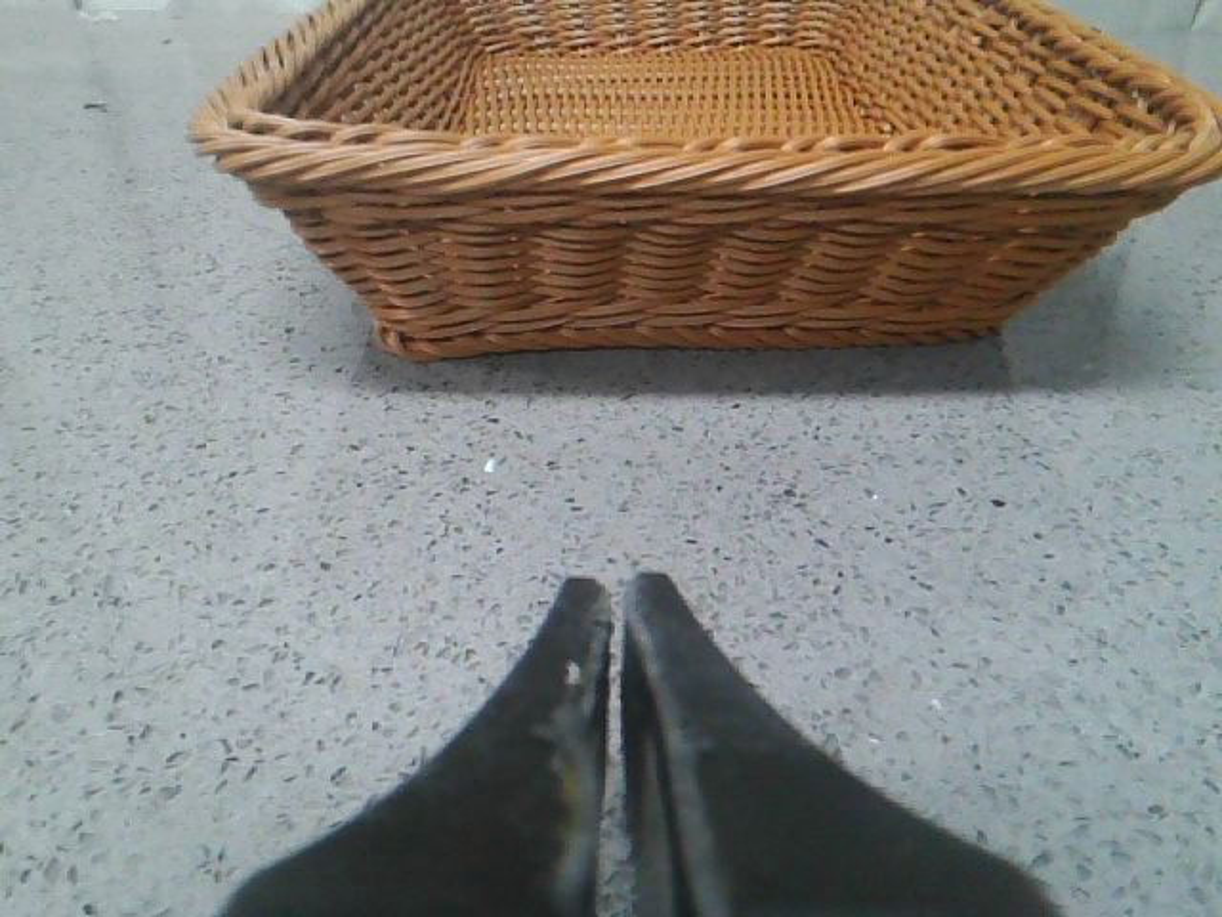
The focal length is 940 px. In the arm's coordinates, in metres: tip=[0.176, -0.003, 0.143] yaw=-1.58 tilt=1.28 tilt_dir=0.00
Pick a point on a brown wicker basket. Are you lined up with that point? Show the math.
Brown wicker basket: pixel (707, 230)
Where the gripper would land if lowered vertically: (597, 861)
Offset right in the picture: about 0.022 m
Offset up in the picture: about 0.124 m
Picture right, in the arm's axes = (cos(yaw), sin(yaw)) = (cos(-1.58), sin(-1.58)) = (-0.009, -1.000)
Picture up, in the arm's axes = (-sin(yaw), cos(yaw)) = (1.000, -0.009)
Move = offset right * picture right + offset up * picture up = 0.022 * (-0.009, -1.000) + 0.124 * (1.000, -0.009) = (0.124, -0.023) m
Target = tip + move = (0.176, -0.003) + (0.124, -0.023) = (0.300, -0.026) m
Distance to move = sqrt(0.124^2 + (-0.023)^2) = 0.126 m
Lined up (within 0.02 m)? 0.126 >= 0.02, so no
